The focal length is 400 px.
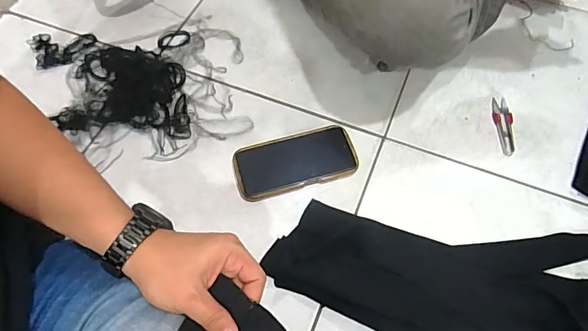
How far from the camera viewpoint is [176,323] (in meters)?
0.327

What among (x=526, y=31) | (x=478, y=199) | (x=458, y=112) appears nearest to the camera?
(x=478, y=199)

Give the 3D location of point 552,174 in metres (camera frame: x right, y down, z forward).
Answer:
(0.363, 0.013, 0.565)

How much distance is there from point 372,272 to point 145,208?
0.272 m

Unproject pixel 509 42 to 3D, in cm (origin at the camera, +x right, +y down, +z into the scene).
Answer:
(35.8, -20.4, 67.0)

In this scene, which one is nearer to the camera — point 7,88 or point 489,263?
point 7,88

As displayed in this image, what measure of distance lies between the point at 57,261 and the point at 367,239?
1.114ft

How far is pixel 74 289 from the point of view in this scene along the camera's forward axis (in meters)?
0.338

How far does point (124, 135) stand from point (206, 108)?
0.126m

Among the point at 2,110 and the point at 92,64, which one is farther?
the point at 92,64

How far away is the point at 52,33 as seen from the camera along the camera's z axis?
69.2cm

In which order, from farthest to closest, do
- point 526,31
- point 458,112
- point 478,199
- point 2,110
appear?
1. point 526,31
2. point 458,112
3. point 478,199
4. point 2,110

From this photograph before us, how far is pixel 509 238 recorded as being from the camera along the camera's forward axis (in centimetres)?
51.6

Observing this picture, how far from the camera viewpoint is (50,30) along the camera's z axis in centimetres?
70.1

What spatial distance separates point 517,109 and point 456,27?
0.256m

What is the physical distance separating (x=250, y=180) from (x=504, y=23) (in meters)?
0.514

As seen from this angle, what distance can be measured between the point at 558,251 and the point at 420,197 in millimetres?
177

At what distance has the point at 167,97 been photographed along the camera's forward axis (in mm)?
616

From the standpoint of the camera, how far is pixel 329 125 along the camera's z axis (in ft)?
1.966

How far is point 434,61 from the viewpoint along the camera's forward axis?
0.473 meters

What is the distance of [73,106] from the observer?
60.0 cm

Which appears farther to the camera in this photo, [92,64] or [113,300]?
[92,64]

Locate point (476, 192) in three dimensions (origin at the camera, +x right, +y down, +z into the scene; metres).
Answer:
(0.249, 0.038, 0.550)
